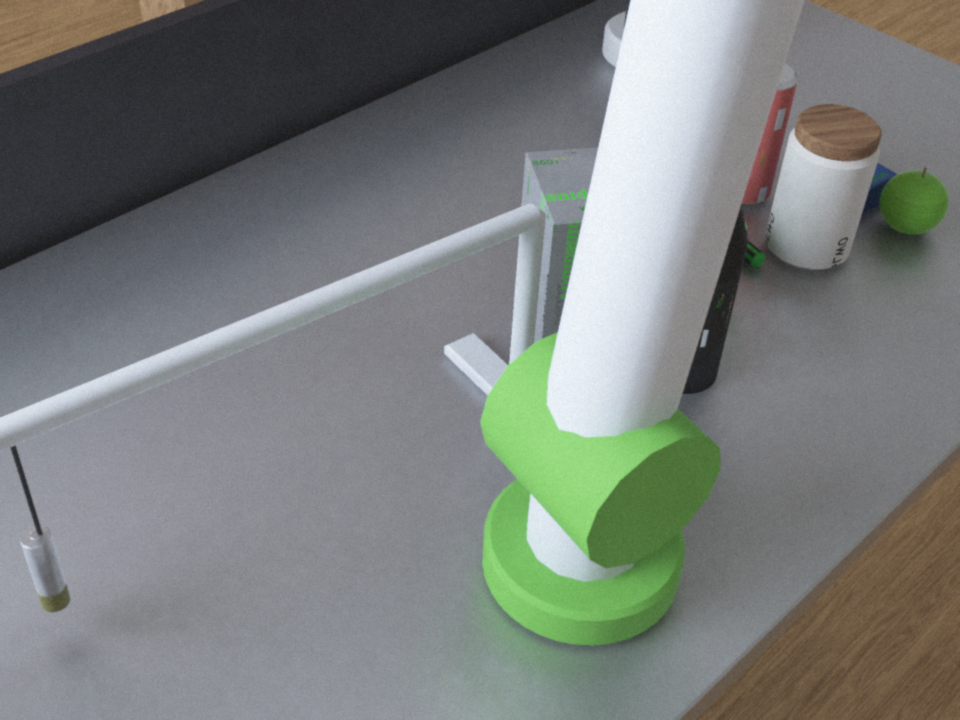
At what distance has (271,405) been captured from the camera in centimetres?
97.8

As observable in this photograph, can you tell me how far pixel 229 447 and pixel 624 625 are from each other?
332 millimetres

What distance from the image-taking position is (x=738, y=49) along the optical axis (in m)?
0.578

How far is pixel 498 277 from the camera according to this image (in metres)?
1.109

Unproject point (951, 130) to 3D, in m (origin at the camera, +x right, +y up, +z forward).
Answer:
(0.505, 0.246, 1.326)

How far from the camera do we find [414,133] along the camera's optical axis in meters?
1.278

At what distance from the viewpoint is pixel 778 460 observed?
0.957 m

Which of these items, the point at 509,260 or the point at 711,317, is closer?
the point at 711,317

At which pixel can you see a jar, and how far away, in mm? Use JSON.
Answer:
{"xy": [823, 186], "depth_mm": 1069}

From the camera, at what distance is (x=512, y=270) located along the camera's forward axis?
3.666 feet

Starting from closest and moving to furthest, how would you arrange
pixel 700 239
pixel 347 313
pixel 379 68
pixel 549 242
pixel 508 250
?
pixel 700 239 < pixel 549 242 < pixel 347 313 < pixel 508 250 < pixel 379 68

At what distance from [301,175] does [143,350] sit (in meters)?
0.280

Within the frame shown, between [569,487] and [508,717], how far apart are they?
16.0 cm

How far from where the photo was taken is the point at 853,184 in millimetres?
1068

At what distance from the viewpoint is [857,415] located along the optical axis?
997 millimetres

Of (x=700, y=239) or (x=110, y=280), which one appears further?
(x=110, y=280)

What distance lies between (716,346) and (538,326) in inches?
5.58

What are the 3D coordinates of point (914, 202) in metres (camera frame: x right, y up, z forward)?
(0.401, 0.146, 1.144)
